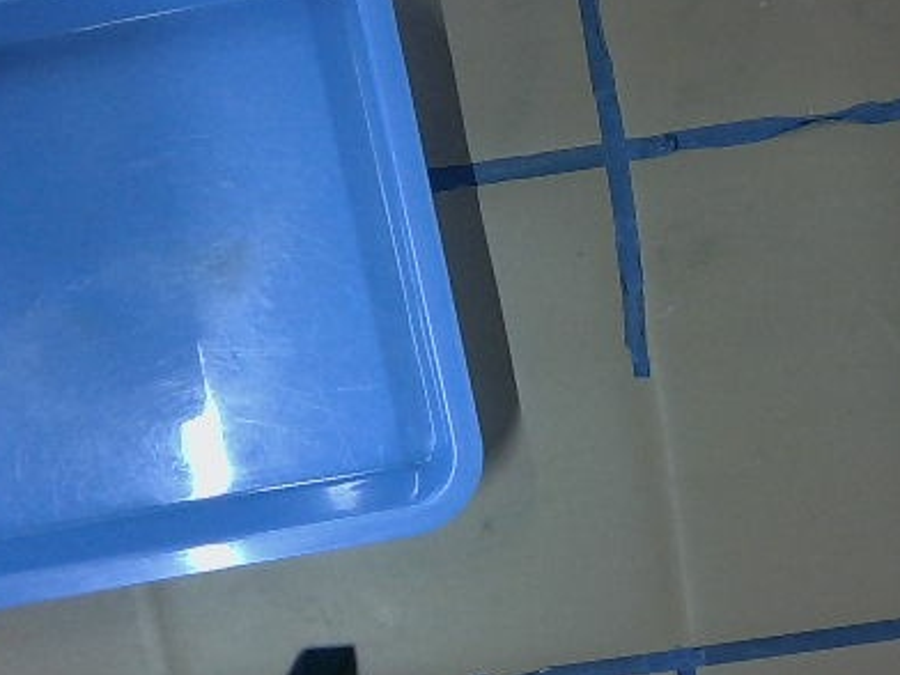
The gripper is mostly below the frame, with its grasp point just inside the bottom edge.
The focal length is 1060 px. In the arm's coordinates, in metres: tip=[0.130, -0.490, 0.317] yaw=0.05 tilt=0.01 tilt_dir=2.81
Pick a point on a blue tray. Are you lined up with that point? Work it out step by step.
Blue tray: at (164, 350)
Spot straight below the gripper: (637, 346)
Gap right in the image ≈ -0.213 m
Gap up in the image ≈ 0.002 m
Image right, in the arm's axes = (cos(yaw), sin(yaw)) = (cos(0.05), sin(0.05)) = (0.999, 0.050)
Image up, in the arm's axes = (-sin(yaw), cos(yaw)) = (-0.050, 0.999)
Move = gap right × image right + gap up × image up = -0.213 × (0.999, 0.050) + 0.002 × (-0.050, 0.999) = (-0.213, -0.009) m
Goal = tip + move = (0.130, -0.490) + (-0.213, -0.009) = (-0.083, -0.499) m
Length of the move = √((-0.213)² + (-0.009)²) = 0.213 m
Lined up (within 0.02 m)? 0.213 ≥ 0.02, so no
